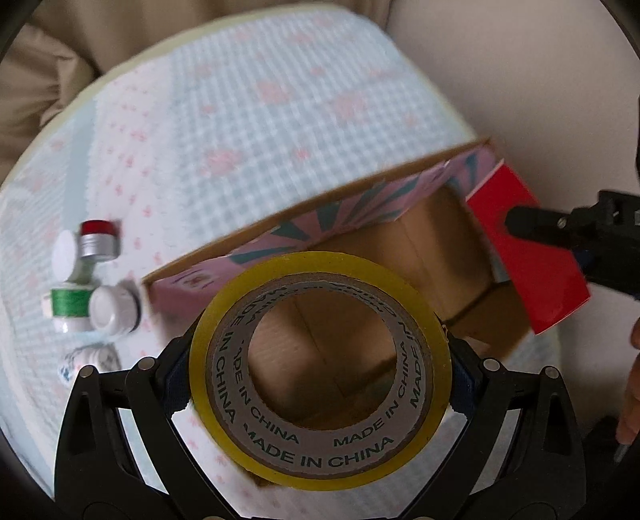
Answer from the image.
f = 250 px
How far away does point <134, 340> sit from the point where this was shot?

18.9 cm.

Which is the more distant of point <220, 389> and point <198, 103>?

Point <198, 103>.

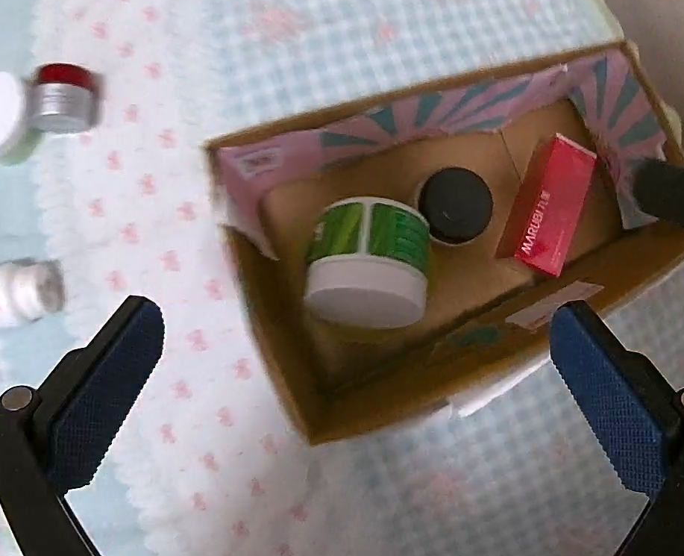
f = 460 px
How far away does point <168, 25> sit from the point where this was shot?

31.6 cm.

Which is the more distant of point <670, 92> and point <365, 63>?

Point <670, 92>.

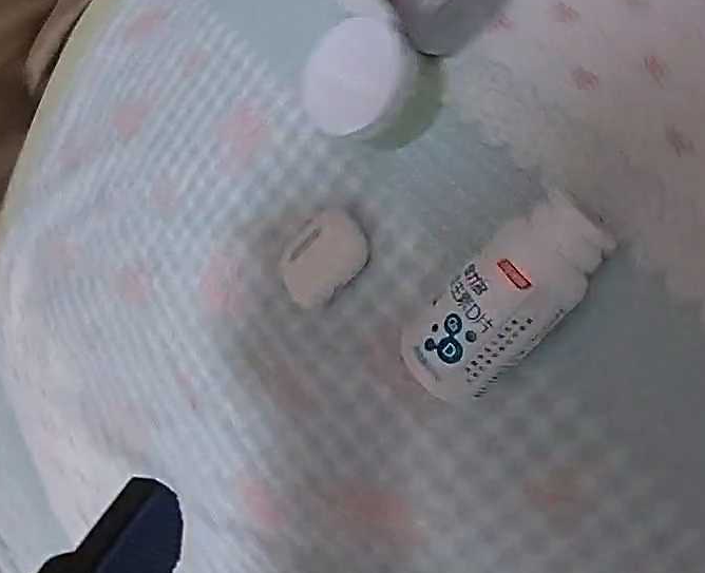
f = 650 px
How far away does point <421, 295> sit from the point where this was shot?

34.8 cm.

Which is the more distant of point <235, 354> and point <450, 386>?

Point <235, 354>.

